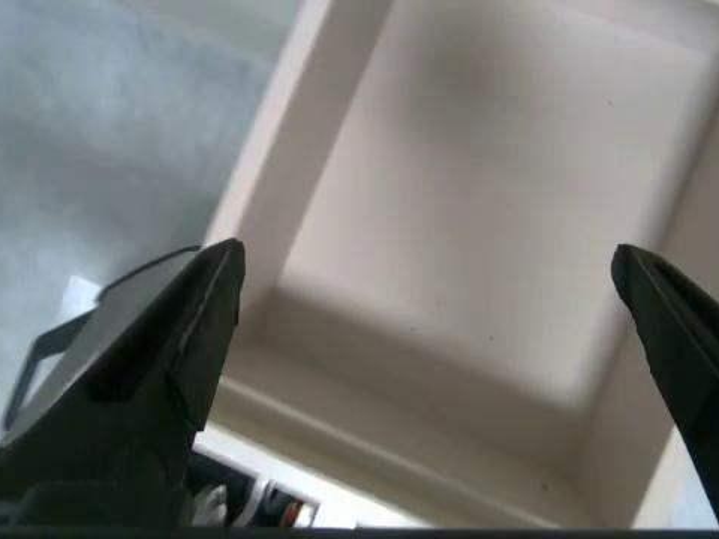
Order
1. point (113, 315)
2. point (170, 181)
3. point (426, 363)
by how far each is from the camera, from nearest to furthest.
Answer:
point (426, 363) < point (113, 315) < point (170, 181)

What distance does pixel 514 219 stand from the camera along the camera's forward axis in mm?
449

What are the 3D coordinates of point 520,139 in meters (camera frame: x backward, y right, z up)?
(-0.451, 0.151, 0.122)

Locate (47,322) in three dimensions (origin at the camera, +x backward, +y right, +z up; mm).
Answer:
(-970, -589, -101)

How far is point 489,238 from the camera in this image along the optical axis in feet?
1.478

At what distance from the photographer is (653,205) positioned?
0.428 meters

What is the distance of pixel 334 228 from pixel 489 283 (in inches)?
6.05

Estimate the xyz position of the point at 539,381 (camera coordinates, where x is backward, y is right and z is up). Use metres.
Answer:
(-0.434, 0.163, -0.101)

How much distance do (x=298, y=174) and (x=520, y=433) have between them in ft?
0.994

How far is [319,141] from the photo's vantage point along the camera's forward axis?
43.5 cm

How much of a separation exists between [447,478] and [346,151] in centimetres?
29.8

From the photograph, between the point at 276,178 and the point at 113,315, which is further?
the point at 113,315

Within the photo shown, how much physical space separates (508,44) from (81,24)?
0.852 metres

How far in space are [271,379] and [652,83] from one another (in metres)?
0.415

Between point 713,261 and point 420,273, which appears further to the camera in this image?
point 420,273

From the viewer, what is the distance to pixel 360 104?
1.529 ft

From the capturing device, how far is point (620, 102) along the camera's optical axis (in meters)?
0.423

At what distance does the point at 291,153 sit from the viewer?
393mm

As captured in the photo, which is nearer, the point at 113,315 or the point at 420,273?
the point at 420,273

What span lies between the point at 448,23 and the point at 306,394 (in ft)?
1.157

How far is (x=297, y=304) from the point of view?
1.548 feet

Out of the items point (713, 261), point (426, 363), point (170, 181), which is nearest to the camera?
point (713, 261)

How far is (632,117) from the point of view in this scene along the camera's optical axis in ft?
1.389
